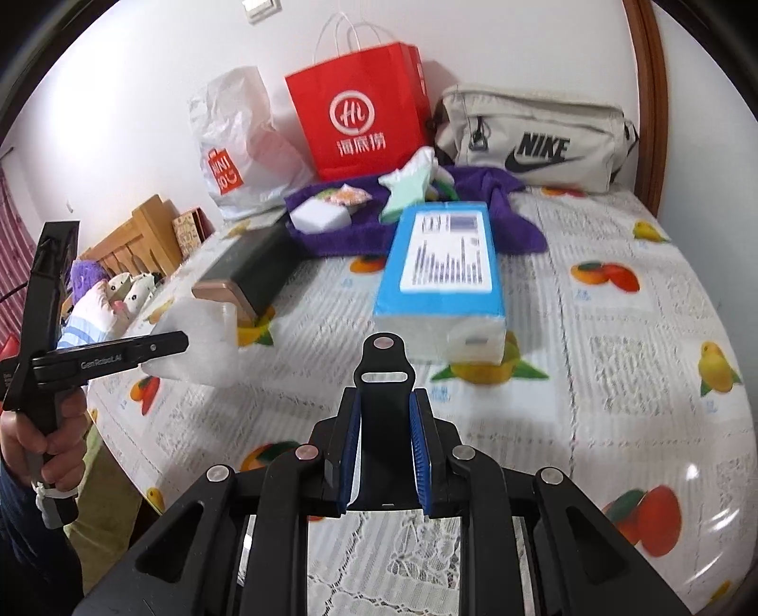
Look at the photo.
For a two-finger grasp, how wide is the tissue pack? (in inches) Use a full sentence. The estimated width of the tissue pack is 3.4 inches.
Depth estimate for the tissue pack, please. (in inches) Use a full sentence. The range from the camera to the tissue pack is 7.6 inches.
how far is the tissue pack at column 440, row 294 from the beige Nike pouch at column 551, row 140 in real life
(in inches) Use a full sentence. Measured point to point, the beige Nike pouch at column 551, row 140 and the tissue pack at column 440, row 294 are 15.3 inches apart.
